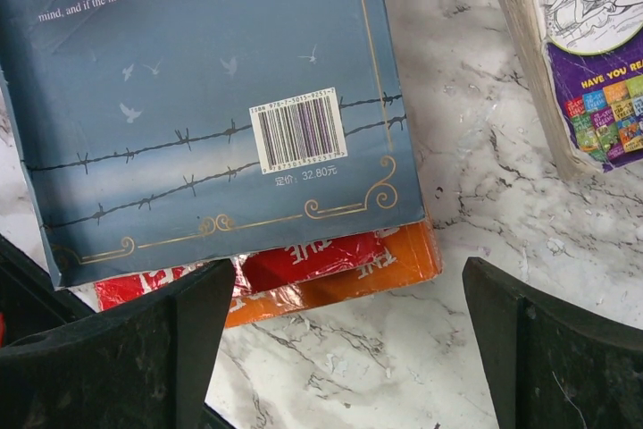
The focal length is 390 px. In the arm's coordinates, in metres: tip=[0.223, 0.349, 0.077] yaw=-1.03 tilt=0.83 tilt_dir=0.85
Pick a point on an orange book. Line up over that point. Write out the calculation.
Orange book: pixel (409, 264)
Where the gripper would land: (345, 264)
Error right in the image: about 0.022 m
Error up in the image: about -0.003 m
Image right, in the arm's axes = (cos(yaw), sin(yaw)) = (cos(-1.03), sin(-1.03)) = (0.515, -0.857)
Image up, in the arm's axes = (-sin(yaw), cos(yaw)) = (0.857, 0.515)
Move = error right * image right + error up * image up = 0.022 * (0.515, -0.857) + (-0.003) * (0.857, 0.515) = (0.009, -0.020) m
Goal = tip + move = (0.223, 0.349) + (0.009, -0.020) = (0.232, 0.329) m
Distance to move = sqrt(0.009^2 + (-0.020)^2) = 0.022 m
Already lined up (within 0.02 m)? 0.022 >= 0.02, so no
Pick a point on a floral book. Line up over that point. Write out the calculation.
Floral book: pixel (206, 112)
Where the gripper would land: (345, 264)
Error right in the image: about -0.041 m
Error up in the image: about 0.056 m
Image right, in the arm's axes = (cos(yaw), sin(yaw)) = (cos(-1.03), sin(-1.03)) = (0.515, -0.857)
Image up, in the arm's axes = (-sin(yaw), cos(yaw)) = (0.857, 0.515)
Move = error right * image right + error up * image up = -0.041 * (0.515, -0.857) + 0.056 * (0.857, 0.515) = (0.027, 0.064) m
Goal = tip + move = (0.223, 0.349) + (0.027, 0.064) = (0.250, 0.413) m
Distance to move = sqrt(0.027^2 + 0.064^2) = 0.069 m
Already lined up (within 0.02 m)? 0.069 >= 0.02, so no
